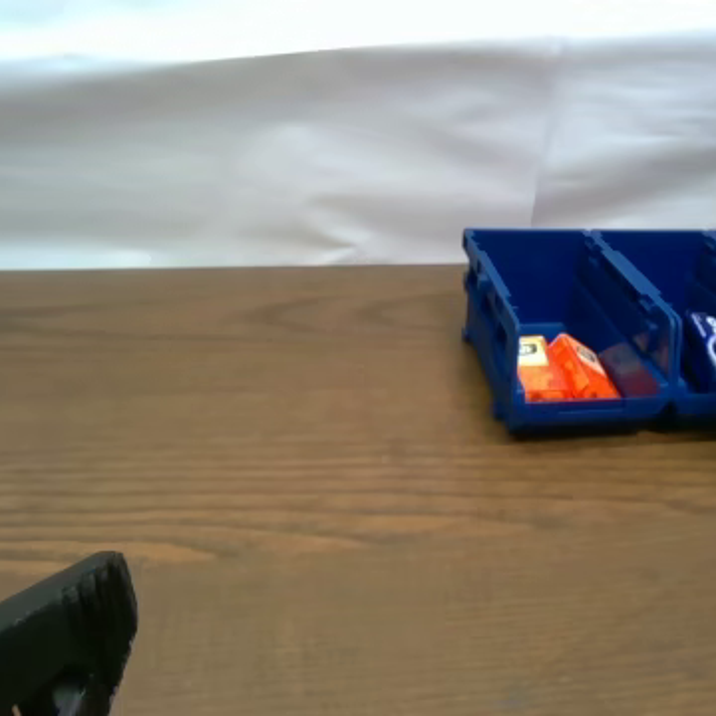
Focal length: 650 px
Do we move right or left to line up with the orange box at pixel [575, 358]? right
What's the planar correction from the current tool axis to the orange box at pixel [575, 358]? 0.074 m to the right; 0.113 m down
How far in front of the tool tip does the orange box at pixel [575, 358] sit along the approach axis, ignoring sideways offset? 0.310 m
